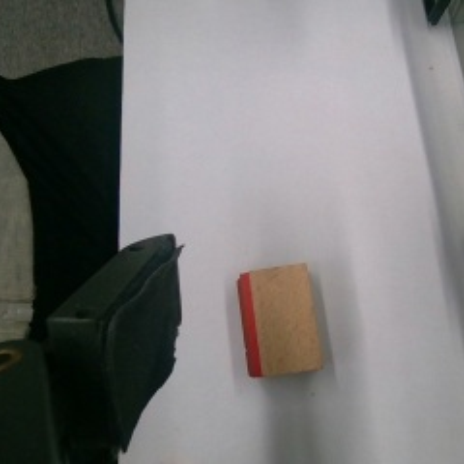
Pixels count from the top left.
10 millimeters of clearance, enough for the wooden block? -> No
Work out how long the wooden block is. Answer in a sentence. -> Tip to tip, the wooden block measures about 34 millimeters.
